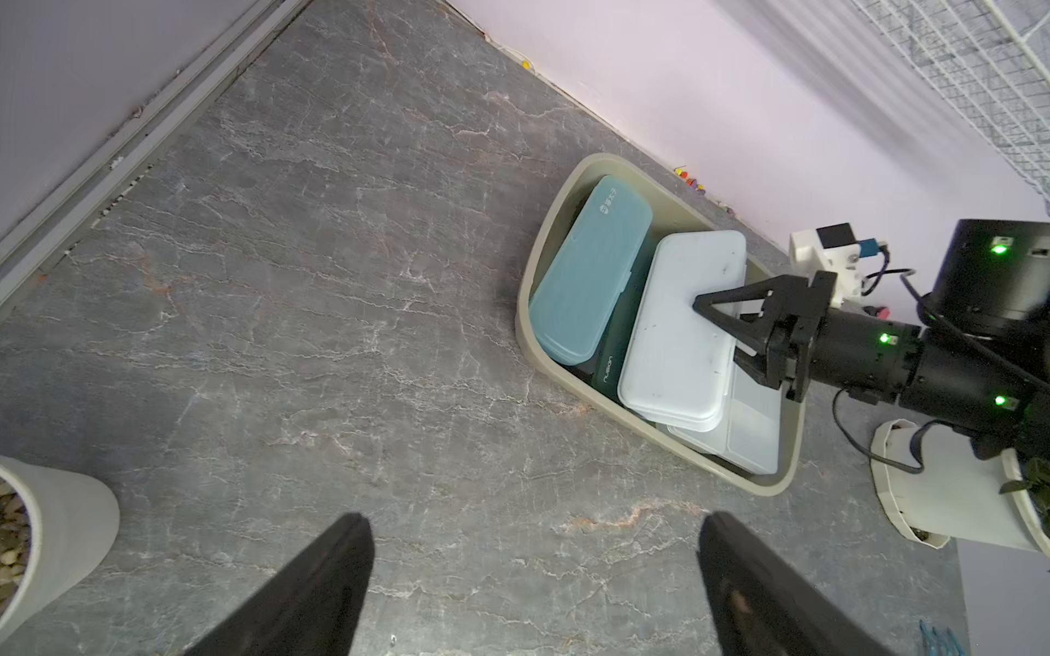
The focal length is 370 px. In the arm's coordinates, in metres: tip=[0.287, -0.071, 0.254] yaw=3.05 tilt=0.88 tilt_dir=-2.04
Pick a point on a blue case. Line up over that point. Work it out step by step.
Blue case: at (581, 285)
Going straight down, the gripper lands at: (409, 483)
Offset right in the image: about 0.139 m
Offset up in the image: about 0.167 m
Image right, in the arm's axes = (cos(yaw), sin(yaw)) = (cos(3.05), sin(3.05)) = (-0.996, 0.091)
Image up, in the arm's axes = (-sin(yaw), cos(yaw)) = (-0.091, -0.996)
Move = offset right * image right + offset up * image up = 0.139 * (-0.996, 0.091) + 0.167 * (-0.091, -0.996) = (-0.154, -0.154) m
New position = tip + move = (0.287, -0.071) + (-0.154, -0.154) = (0.133, -0.225) m
Distance to move = sqrt((-0.154)^2 + (-0.154)^2) = 0.218 m
Lined up before moving (within 0.02 m)? 0.218 >= 0.02, so no
